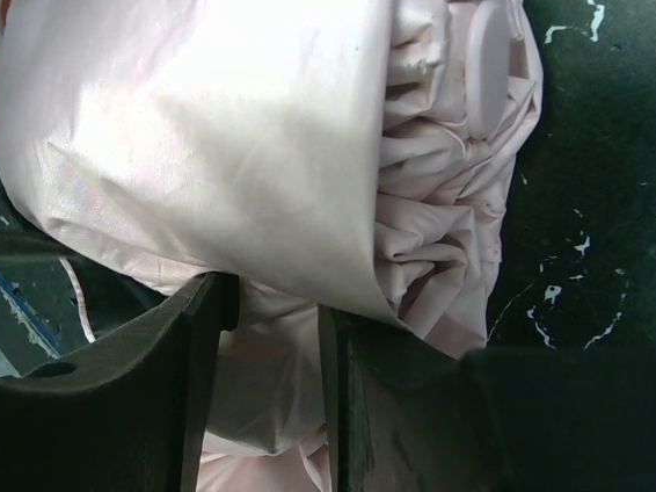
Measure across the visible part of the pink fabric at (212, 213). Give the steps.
True span ≈ 11.2 cm
Edge pixels: (23, 213), (503, 213)
Span in pixels = 503 - 23 = 480 px
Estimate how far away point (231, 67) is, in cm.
8.2
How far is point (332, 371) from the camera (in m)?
0.112
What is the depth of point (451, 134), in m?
0.092
